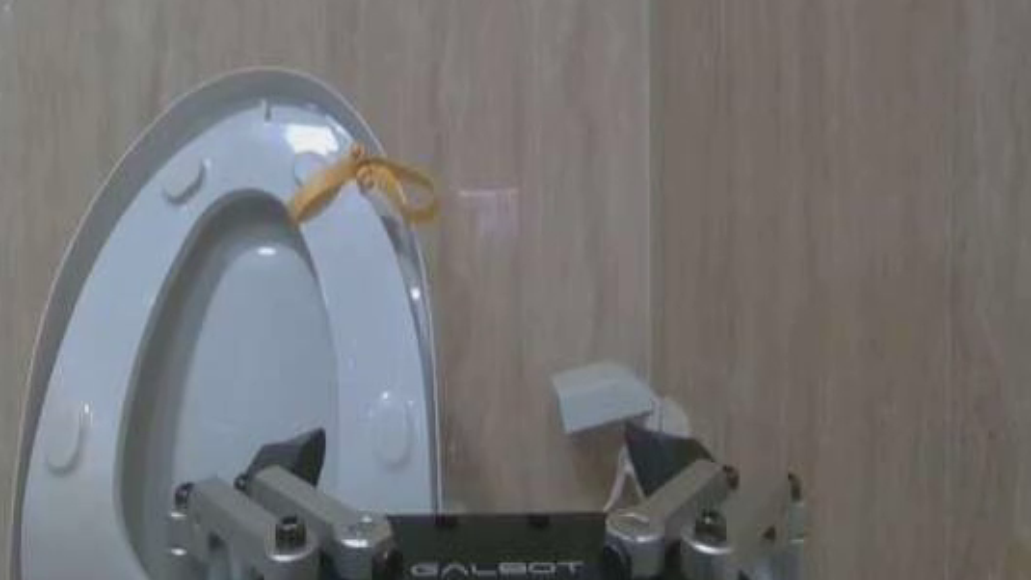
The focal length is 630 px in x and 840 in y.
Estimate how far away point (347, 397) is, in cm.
56.6
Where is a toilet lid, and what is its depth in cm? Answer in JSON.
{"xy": [214, 328], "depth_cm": 63.3}
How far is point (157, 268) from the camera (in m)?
0.607
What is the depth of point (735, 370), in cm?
62.2
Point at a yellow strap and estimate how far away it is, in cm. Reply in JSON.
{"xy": [382, 174], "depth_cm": 61.4}
